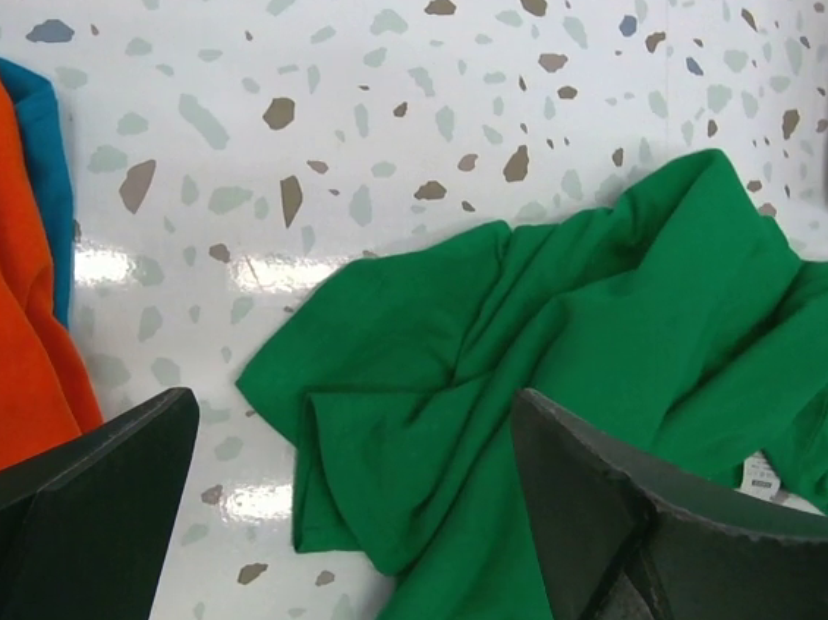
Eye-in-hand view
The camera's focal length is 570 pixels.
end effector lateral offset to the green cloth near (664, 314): 16.0 centimetres right
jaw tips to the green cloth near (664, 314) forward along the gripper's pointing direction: 11.7 centimetres
